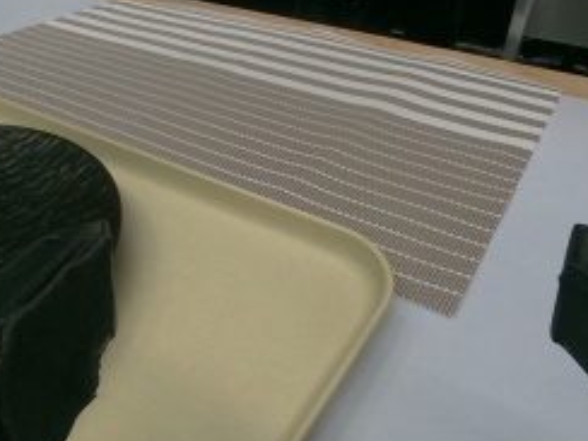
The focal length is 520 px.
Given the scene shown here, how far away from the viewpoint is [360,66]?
411 millimetres

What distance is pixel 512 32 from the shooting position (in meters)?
1.567

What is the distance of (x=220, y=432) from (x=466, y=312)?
4.29 inches

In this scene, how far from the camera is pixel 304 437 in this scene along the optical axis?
161 millimetres

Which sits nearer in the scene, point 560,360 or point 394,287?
point 560,360

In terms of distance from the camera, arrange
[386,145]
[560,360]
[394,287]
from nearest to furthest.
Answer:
1. [560,360]
2. [394,287]
3. [386,145]

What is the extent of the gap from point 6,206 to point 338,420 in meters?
0.180

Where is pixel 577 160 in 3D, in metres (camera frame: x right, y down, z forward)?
(0.165, -0.035, 0.308)

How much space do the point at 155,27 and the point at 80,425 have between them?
40.0 centimetres

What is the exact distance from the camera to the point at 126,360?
7.50 inches

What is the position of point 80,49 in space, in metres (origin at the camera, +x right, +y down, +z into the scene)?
(-0.180, -0.144, 0.435)

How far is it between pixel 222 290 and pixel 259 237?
36mm

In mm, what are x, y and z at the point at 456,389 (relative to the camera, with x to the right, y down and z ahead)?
(58, 60, 186)

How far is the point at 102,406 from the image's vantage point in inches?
6.93

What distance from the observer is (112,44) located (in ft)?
1.462

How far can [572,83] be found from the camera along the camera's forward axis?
0.443 m

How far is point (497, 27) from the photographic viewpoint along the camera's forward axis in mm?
1637

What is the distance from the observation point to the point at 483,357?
19.7 cm

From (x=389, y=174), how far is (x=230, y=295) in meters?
0.123

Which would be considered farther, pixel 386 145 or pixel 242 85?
pixel 242 85

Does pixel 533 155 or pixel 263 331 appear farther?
pixel 533 155

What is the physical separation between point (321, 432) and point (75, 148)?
7.23 inches

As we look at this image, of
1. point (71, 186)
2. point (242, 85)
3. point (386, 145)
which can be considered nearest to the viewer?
point (71, 186)
